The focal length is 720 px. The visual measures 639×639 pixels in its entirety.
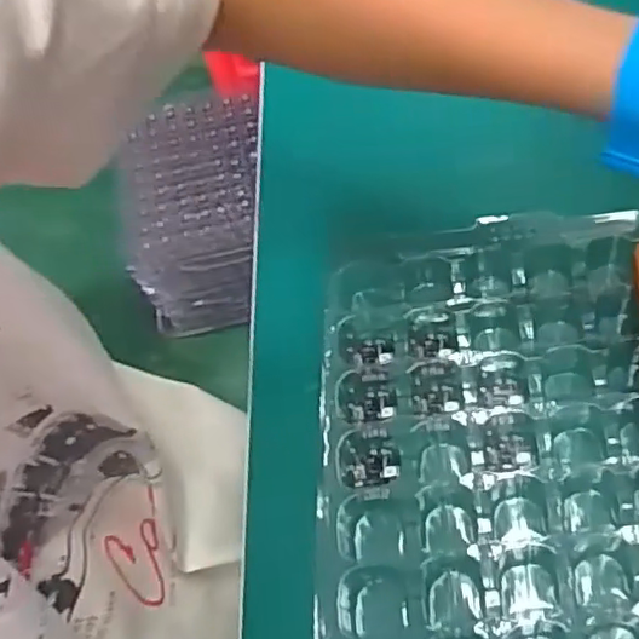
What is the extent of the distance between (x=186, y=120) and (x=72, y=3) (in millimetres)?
954

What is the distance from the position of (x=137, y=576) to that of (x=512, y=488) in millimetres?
190

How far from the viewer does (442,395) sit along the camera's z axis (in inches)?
14.16

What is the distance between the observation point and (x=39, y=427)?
31.8 centimetres

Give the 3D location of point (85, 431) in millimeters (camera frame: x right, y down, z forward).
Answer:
(-93, 48, 331)

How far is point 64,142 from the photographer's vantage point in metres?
0.33

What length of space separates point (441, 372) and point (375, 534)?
3.48 inches

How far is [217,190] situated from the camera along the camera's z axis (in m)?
1.12

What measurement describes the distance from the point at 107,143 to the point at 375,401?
0.551 ft

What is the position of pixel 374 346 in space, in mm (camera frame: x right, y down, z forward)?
(32, 15, 380)

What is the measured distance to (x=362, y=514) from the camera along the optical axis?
337 mm

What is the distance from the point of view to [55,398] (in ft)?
1.03

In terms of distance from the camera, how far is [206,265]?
1.12 metres

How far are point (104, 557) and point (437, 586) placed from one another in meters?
0.16

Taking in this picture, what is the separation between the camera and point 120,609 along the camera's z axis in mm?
363

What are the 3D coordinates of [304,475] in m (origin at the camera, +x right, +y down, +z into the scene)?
(-0.004, 0.087, 0.404)

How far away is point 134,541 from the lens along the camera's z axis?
1.257ft
